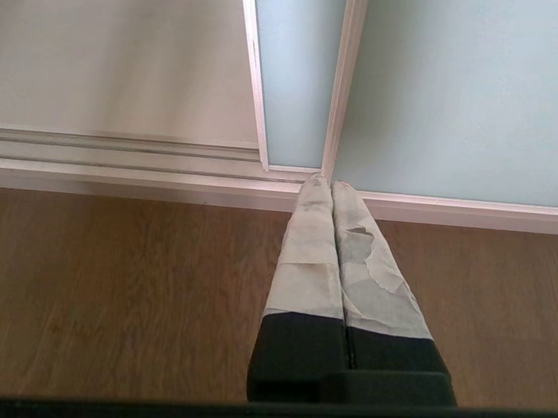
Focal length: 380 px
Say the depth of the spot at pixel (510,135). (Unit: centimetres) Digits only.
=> 52
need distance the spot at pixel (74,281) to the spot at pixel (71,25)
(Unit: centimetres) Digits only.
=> 64
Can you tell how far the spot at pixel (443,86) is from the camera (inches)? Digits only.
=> 18
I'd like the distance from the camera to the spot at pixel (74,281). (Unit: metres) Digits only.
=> 0.74
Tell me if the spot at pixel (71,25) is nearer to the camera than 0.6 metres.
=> nope
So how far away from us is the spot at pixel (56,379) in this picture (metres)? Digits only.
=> 0.67
